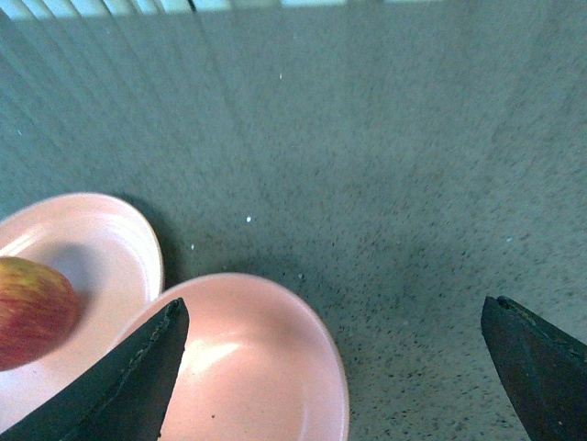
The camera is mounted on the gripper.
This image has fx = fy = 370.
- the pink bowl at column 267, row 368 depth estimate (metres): 0.231
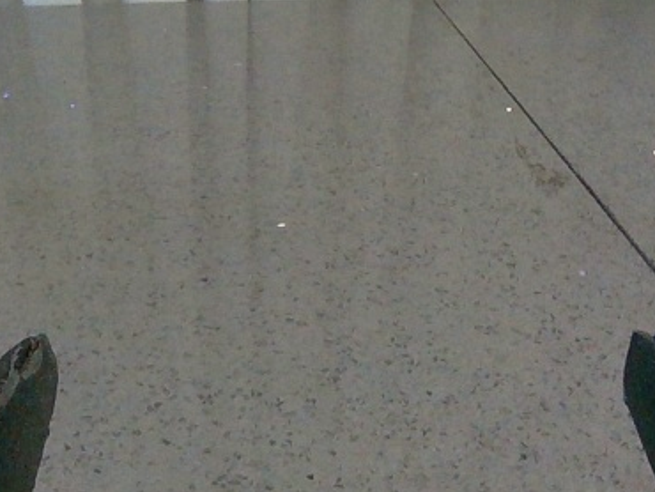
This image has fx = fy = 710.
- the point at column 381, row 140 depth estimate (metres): 0.440
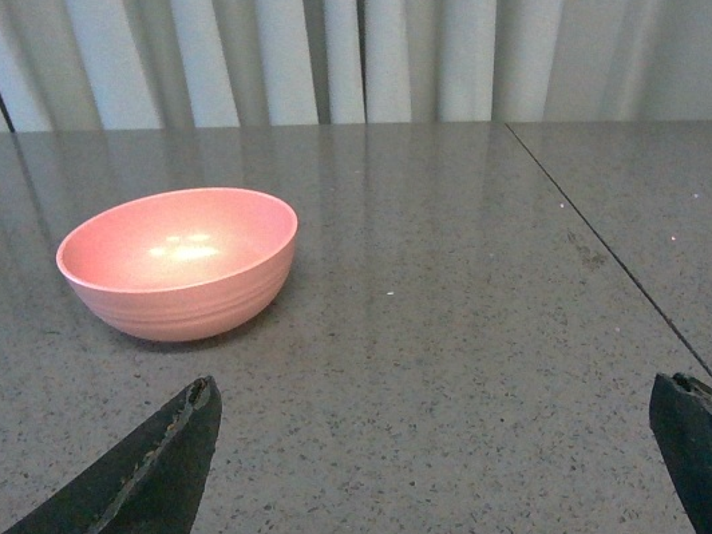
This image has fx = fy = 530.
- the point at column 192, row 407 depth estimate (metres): 0.089
